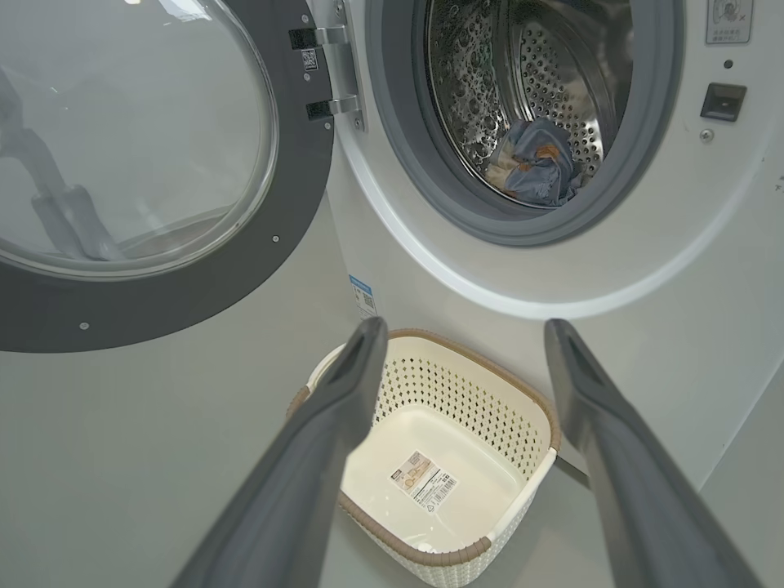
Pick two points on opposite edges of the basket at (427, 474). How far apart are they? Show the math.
True size ≈ 22.8 cm
Endpoints: (385, 551), (491, 362)
Size in pixels = √((491 − 385)² + (551 − 362)²) = 217 px
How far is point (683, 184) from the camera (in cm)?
27.5
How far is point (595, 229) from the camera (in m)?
0.339
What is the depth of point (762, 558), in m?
0.426
